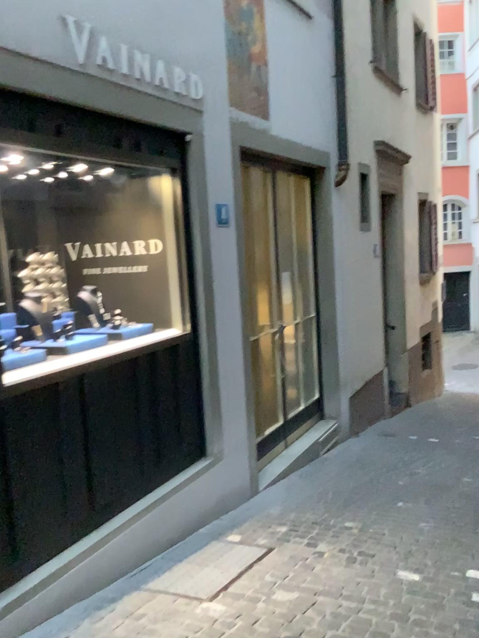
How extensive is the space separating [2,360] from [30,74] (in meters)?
1.29

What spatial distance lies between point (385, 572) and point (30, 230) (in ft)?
10.3

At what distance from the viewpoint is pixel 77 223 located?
14.9ft

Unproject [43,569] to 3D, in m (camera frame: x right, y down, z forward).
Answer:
(-0.88, 1.13, 3.00)

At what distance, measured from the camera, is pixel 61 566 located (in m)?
3.07

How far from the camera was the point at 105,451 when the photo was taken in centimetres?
347

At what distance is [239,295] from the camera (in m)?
4.77

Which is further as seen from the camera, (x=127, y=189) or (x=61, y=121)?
(x=127, y=189)

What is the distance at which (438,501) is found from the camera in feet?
15.9

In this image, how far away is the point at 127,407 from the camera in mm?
3655

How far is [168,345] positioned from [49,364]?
101 centimetres

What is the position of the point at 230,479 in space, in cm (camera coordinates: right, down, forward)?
(-7, 112, 467)

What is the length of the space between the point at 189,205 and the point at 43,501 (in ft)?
6.77

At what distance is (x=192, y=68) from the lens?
165 inches

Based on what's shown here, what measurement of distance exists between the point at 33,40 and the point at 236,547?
9.42ft

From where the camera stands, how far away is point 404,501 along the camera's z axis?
484 cm

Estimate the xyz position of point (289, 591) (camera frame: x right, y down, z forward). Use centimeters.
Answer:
(24, 132, 324)

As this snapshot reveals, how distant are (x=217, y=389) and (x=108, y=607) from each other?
174 centimetres

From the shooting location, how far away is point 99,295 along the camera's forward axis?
175 inches
